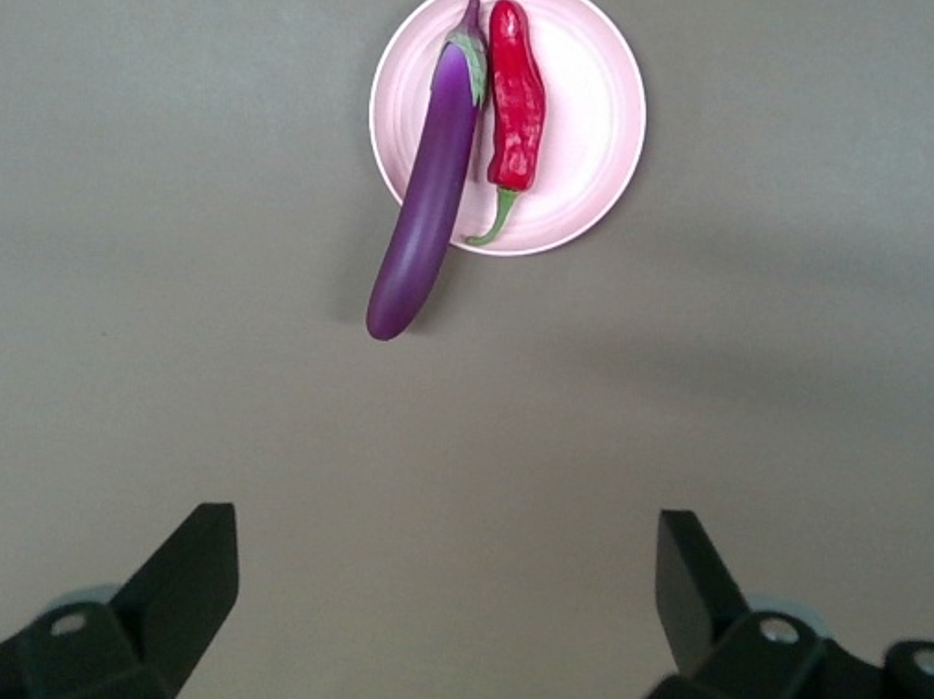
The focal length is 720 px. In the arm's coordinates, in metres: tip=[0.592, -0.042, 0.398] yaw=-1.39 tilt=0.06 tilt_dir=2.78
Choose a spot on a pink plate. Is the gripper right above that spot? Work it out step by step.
Pink plate: at (587, 54)
Where the gripper would land: (497, 286)
Gap right in the image: about 0.070 m
Gap up in the image: about 0.172 m
Image right, in the arm's axes = (cos(yaw), sin(yaw)) = (cos(-1.39), sin(-1.39)) = (0.180, -0.984)
Image up, in the arm's axes = (-sin(yaw), cos(yaw)) = (0.984, 0.180)
Move = gap right * image right + gap up * image up = 0.070 * (0.180, -0.984) + 0.172 * (0.984, 0.180) = (0.182, -0.038) m
Goal = tip + move = (0.592, -0.042) + (0.182, -0.038) = (0.774, -0.080) m
Length of the move = sqrt(0.182^2 + (-0.038)^2) = 0.186 m
Lined up (within 0.02 m)? 0.186 >= 0.02, so no
